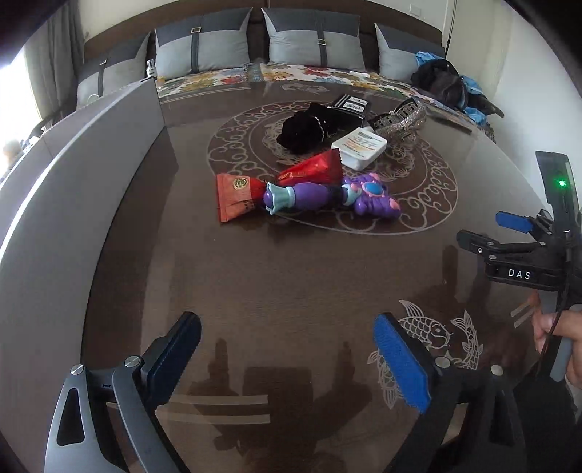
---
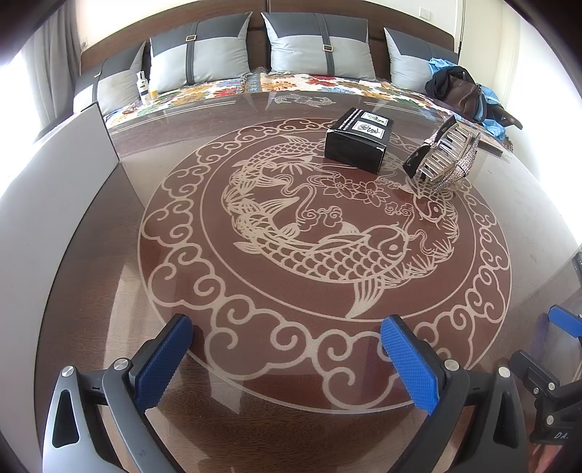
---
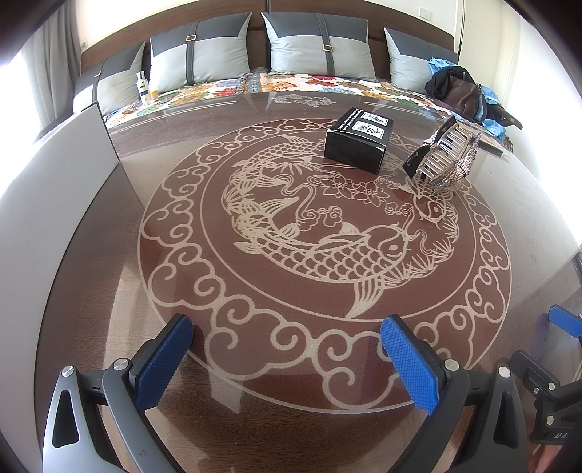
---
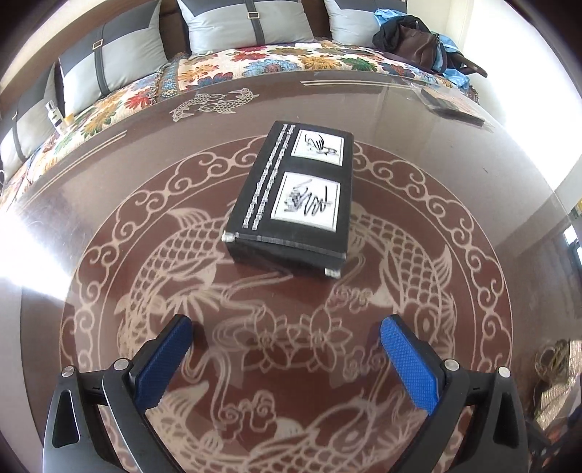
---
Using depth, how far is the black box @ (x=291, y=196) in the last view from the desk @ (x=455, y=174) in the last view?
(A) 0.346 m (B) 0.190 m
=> (B) 0.190 m
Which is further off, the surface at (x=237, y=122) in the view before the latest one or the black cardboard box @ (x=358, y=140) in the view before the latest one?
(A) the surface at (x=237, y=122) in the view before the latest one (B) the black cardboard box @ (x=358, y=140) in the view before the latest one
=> (A) the surface at (x=237, y=122) in the view before the latest one
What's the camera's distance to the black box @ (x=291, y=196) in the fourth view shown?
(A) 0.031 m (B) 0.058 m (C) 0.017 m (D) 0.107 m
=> (D) 0.107 m
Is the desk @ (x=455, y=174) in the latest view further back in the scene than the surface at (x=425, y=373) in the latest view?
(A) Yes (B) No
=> (A) Yes
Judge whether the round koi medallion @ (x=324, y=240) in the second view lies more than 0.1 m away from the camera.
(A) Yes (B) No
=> (A) Yes
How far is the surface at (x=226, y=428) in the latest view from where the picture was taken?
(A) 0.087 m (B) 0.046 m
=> (A) 0.087 m
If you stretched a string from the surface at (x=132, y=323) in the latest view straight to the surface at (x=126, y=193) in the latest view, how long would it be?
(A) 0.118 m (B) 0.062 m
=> (A) 0.118 m
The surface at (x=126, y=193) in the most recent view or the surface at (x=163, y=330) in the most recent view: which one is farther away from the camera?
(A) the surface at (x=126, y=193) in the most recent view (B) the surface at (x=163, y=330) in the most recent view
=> (A) the surface at (x=126, y=193) in the most recent view
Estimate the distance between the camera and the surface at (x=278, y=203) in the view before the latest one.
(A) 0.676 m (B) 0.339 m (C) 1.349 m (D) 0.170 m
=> (D) 0.170 m
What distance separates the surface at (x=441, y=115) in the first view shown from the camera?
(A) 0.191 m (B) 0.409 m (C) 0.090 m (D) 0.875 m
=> (B) 0.409 m
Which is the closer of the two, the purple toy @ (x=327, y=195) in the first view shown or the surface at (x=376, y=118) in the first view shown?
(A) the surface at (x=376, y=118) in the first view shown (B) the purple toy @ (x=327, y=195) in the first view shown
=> (B) the purple toy @ (x=327, y=195) in the first view shown
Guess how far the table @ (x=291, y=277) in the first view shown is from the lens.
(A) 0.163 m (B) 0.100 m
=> (A) 0.163 m
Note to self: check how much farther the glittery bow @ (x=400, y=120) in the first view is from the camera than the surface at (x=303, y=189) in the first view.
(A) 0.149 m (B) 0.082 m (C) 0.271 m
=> (B) 0.082 m
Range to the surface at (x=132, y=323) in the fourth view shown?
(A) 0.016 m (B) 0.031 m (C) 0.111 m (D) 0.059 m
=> (C) 0.111 m
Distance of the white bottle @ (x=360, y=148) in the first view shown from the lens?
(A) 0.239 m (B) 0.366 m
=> (A) 0.239 m
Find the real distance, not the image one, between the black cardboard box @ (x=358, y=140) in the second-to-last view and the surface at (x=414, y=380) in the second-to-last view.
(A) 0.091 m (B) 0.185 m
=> (B) 0.185 m
